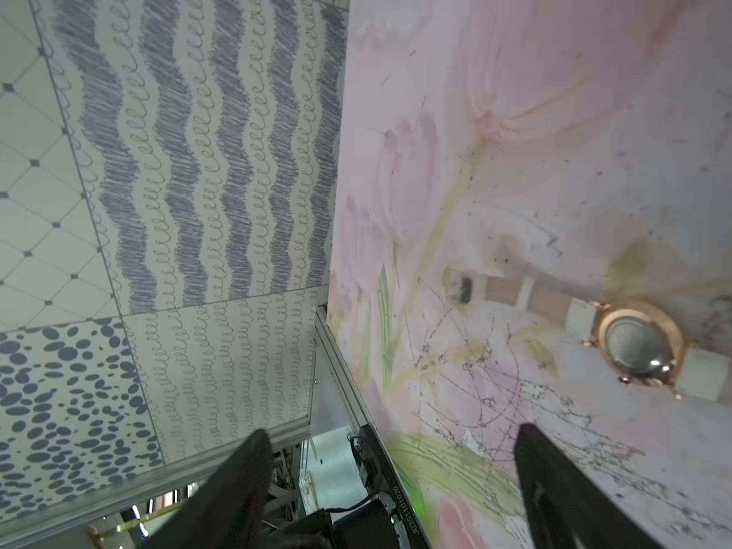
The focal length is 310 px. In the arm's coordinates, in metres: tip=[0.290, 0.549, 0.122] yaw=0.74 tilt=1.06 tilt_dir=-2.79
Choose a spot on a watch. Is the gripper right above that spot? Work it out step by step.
Watch: pixel (639, 338)
Where the gripper would land: (580, 367)
Offset right in the image ≈ 0.023 m
Offset up in the image ≈ 0.021 m
Image right, in the arm's axes = (cos(yaw), sin(yaw)) = (cos(0.74), sin(0.74)) = (0.738, 0.674)
Image up, in the arm's axes = (-sin(yaw), cos(yaw)) = (-0.674, 0.738)
Move = offset right × image right + offset up × image up = 0.023 × (0.738, 0.674) + 0.021 × (-0.674, 0.738) = (0.003, 0.031) m
Target = tip + move = (0.290, 0.549) + (0.003, 0.031) = (0.293, 0.580) m
Length of the move = √(0.003² + 0.031²) = 0.031 m
Lined up (within 0.02 m)? 0.031 ≥ 0.02, so no
